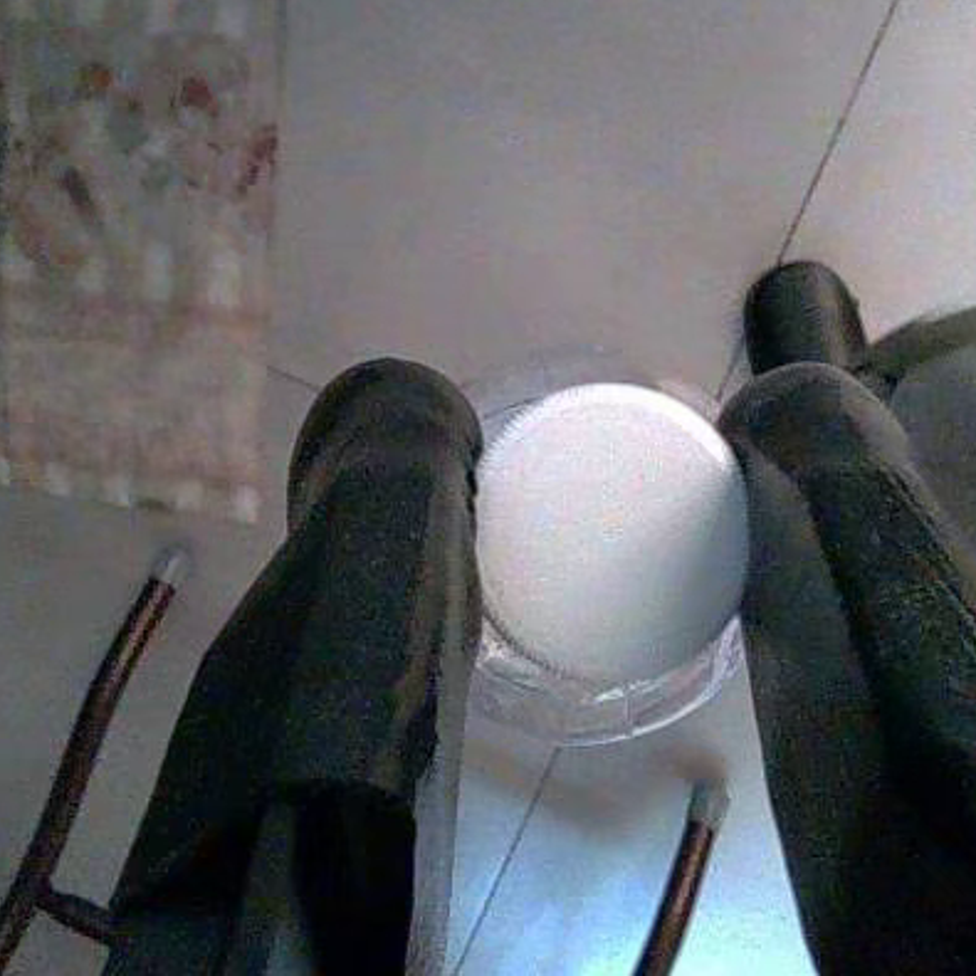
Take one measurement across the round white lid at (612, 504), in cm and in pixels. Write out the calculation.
True span ≈ 2.7 cm
Opposite edges: (612, 384), (612, 680)
Apparent span = 680 − 384 = 296 px
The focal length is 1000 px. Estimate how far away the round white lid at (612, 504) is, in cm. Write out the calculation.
Distance from the camera = focal length × true span / apparent span = 1000 × 2.7 / 296 = 9.1 cm
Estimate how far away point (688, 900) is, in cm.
62.8
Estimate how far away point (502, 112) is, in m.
0.60
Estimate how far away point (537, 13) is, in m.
0.59
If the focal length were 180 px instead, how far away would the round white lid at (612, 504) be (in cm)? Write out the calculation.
Distance from the camera = focal length × true span / apparent span = 180 × 2.7 / 296 = 1.6 cm
